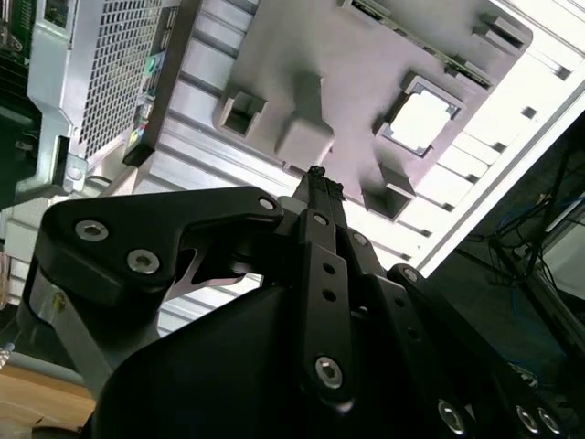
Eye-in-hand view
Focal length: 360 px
Distance of point (78,68) relative to point (490,354)? In mm, please. Number only. 217
Depth to point (490,354), please. In mm, please. Number only. 93
Depth to point (515,308), please. In mm, please. Number only. 1574
Is point (367,96) further away from the camera than point (69,295)? yes
whats closer to the camera point (173,197) or point (558,244) point (173,197)
Does point (78,68) lie beyond 400 millimeters of the camera? no
Estimate the true distance between point (558,244) and point (69,295). In mm, please. Number only. 1536
